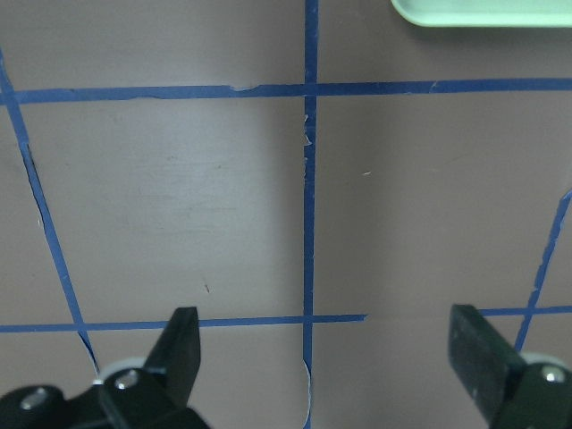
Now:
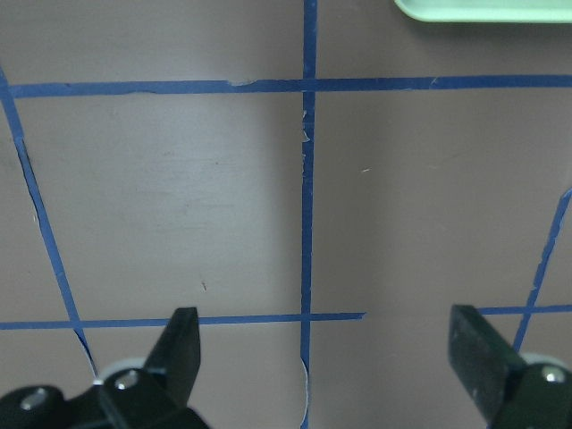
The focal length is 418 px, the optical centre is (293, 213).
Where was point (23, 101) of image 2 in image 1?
[28, 106]
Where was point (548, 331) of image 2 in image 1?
[549, 332]
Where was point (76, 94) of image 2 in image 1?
[80, 99]
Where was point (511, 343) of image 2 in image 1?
[512, 344]
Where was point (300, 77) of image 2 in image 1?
[302, 81]
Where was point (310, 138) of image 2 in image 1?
[312, 142]
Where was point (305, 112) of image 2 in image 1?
[306, 116]
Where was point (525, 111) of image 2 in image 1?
[525, 114]
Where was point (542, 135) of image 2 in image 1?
[541, 138]
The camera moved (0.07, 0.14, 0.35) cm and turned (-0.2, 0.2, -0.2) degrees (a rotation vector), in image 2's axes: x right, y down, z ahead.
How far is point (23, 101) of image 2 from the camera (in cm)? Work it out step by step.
Same point in image 1: (28, 106)
Lens distortion: small
With the camera's turn undone = (28, 106) rotated by (0.2, -0.2, 0.2) degrees = (26, 103)
Parallax in x = 26 - 23 = 3 px, too small to triangulate
Depth ≈ 33.0 cm
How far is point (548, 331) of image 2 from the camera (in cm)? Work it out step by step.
Same point in image 1: (549, 332)
Lens distortion: small
With the camera's turn undone = (549, 332) rotated by (0.2, -0.2, 0.2) degrees = (546, 331)
Parallax in x = 546 - 548 = -2 px, too small to triangulate
Depth ≈ 46.4 cm
